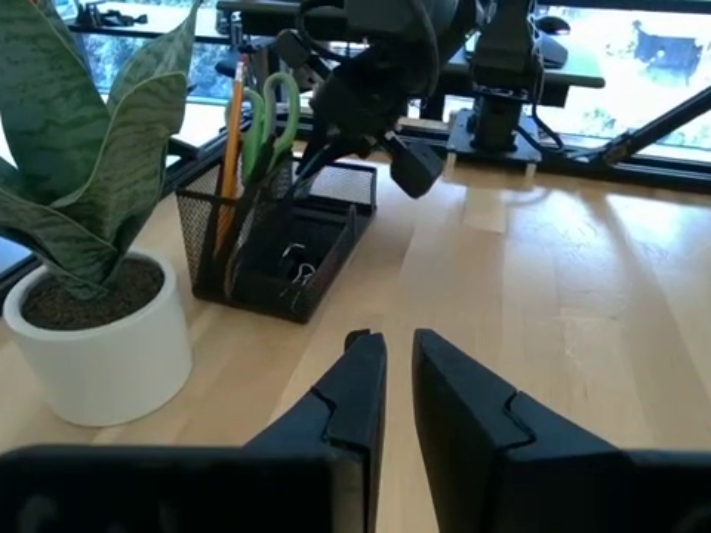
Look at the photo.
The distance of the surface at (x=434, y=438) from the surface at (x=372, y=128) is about 331 mm.
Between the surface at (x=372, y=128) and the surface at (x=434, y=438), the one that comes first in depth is the surface at (x=434, y=438).
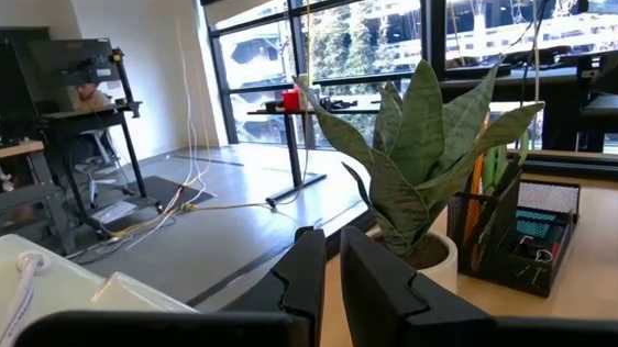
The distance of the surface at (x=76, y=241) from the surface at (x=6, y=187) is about 659 mm.
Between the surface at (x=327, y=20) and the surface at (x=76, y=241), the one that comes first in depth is the surface at (x=76, y=241).
